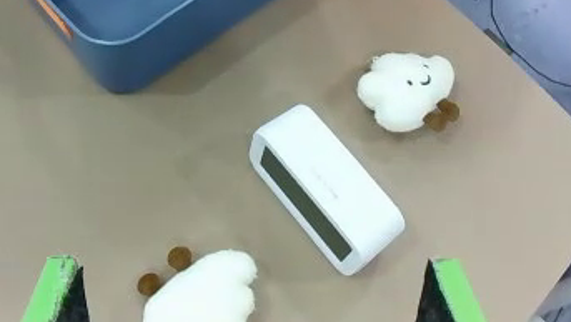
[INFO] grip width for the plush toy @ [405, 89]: 87 mm.
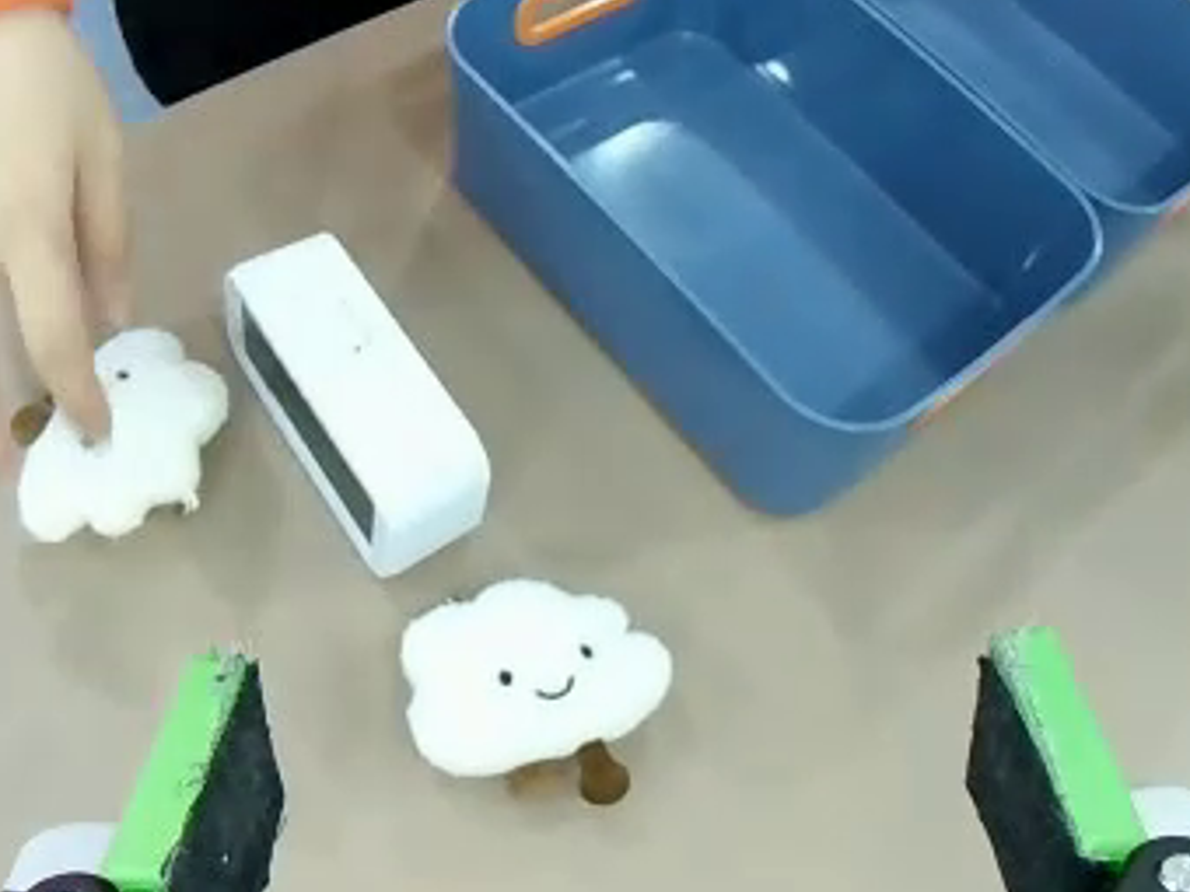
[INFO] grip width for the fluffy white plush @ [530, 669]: 68 mm.
